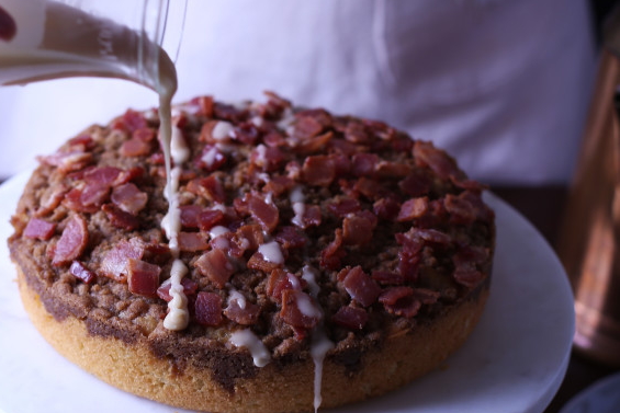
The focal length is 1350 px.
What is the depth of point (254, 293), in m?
0.64
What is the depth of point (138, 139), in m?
0.73
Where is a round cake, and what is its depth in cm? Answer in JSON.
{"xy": [251, 255], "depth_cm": 65.2}
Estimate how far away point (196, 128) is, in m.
0.76
